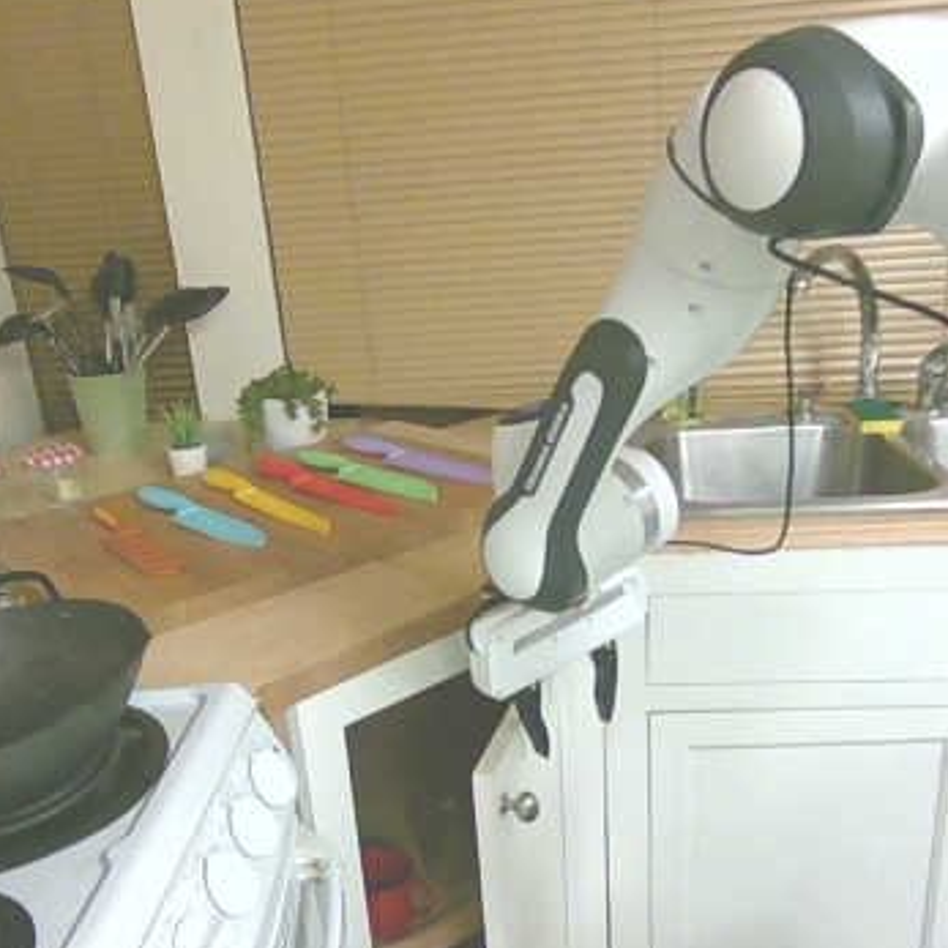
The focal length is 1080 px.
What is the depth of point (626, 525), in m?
0.871
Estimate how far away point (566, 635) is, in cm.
103.8
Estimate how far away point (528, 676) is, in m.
1.026
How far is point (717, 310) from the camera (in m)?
0.711
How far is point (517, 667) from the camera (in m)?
1.014
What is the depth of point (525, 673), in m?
1.022
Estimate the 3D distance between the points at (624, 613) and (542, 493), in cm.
29.7
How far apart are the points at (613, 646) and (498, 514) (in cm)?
29.0
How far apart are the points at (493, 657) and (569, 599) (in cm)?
16.0
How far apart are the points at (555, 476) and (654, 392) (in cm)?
10.0
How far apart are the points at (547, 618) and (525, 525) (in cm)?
20.7
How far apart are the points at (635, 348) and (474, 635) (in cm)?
35.2
